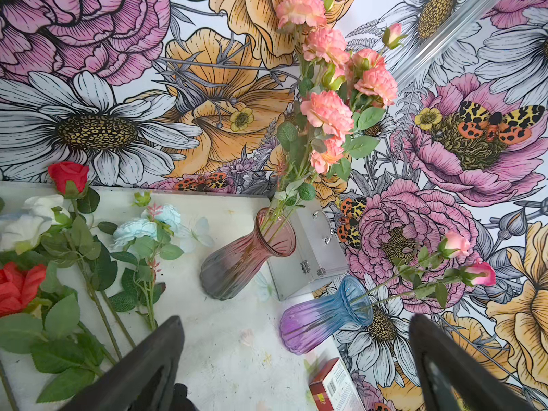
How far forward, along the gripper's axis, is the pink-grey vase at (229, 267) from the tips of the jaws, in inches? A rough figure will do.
12
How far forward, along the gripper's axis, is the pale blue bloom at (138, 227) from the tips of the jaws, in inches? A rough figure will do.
11
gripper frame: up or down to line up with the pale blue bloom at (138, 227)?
down
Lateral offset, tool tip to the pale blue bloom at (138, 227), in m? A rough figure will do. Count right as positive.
-0.29
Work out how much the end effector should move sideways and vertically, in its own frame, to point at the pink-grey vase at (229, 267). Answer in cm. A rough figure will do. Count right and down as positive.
(-14, 24)
